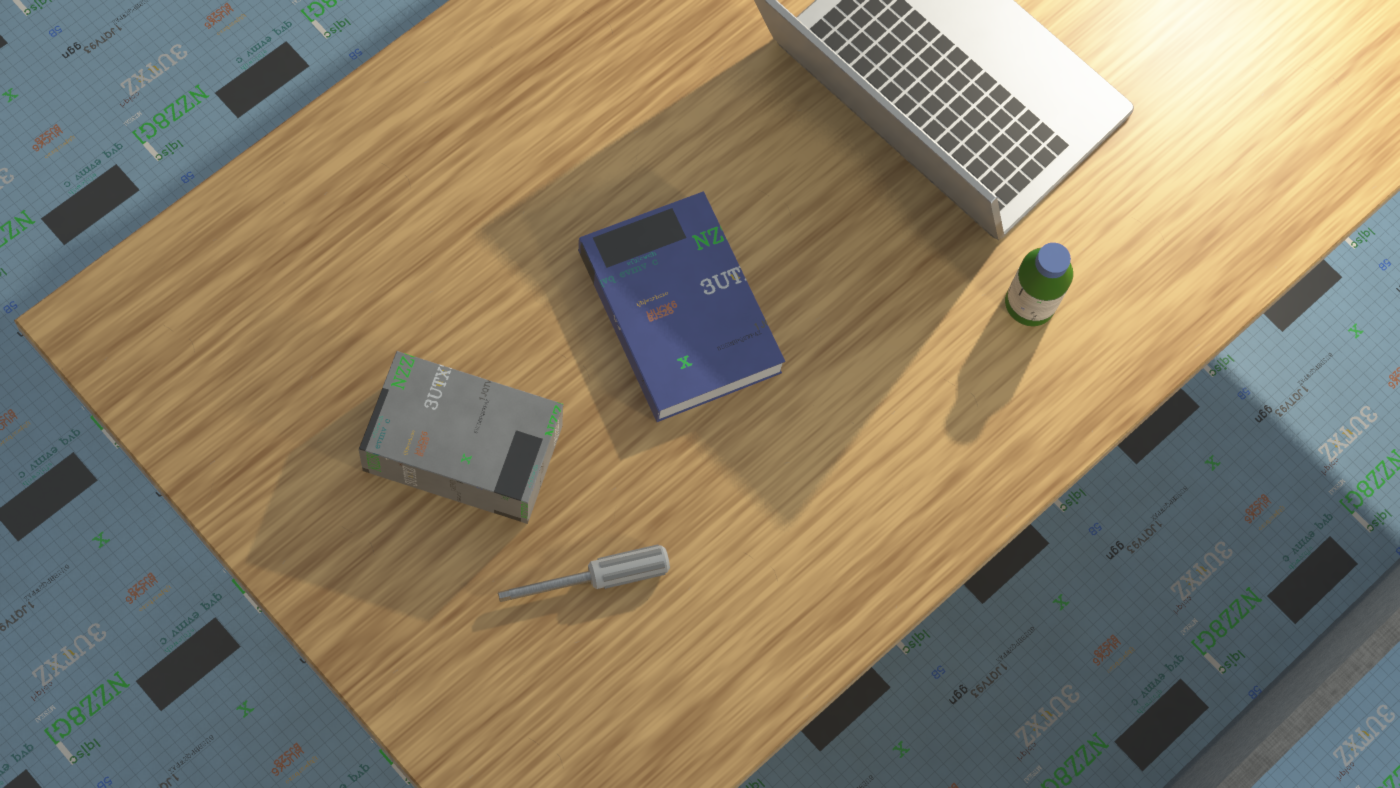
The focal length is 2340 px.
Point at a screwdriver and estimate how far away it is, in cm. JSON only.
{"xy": [603, 572], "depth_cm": 207.7}
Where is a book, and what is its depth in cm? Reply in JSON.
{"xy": [680, 306], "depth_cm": 216.7}
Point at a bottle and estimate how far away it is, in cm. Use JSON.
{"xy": [1039, 285], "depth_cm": 214.4}
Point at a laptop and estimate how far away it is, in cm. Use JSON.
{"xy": [959, 93], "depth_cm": 228.6}
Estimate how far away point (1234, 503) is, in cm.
282.2
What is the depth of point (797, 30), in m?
2.104
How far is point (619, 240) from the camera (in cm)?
218.5
